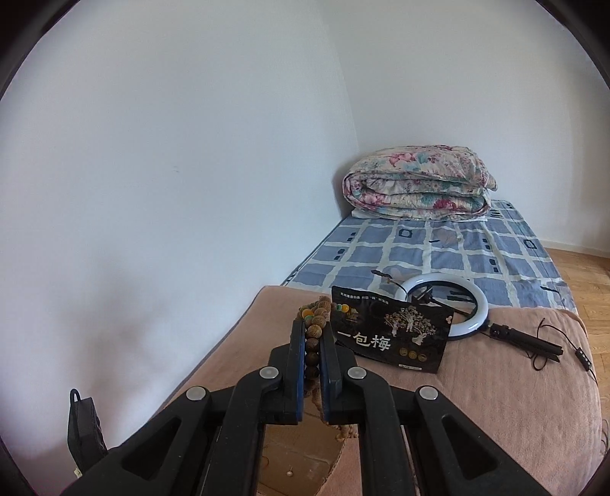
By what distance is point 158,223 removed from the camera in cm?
41.5

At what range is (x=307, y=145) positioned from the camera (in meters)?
0.868

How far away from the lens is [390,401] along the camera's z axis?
0.061 meters

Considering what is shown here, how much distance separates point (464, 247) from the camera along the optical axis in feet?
2.432

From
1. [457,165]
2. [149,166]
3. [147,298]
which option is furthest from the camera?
[457,165]

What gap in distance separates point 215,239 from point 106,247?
27.9 centimetres

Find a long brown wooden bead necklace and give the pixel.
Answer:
[313, 335]

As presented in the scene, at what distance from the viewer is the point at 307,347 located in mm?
111

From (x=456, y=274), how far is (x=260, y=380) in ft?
2.427

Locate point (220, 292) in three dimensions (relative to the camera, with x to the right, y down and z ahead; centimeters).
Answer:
(-22.5, 7.2, 58.5)

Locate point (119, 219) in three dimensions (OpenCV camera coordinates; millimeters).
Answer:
(-354, -87, 336)

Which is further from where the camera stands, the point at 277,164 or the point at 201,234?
the point at 277,164

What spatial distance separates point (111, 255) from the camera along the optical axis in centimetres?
32.9

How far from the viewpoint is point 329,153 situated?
3.404ft

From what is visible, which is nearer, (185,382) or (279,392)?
(279,392)

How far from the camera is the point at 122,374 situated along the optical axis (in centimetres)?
34.0

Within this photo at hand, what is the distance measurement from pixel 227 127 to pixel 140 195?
0.302 metres

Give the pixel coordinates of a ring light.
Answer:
(443, 304)

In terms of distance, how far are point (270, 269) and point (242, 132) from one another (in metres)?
0.438
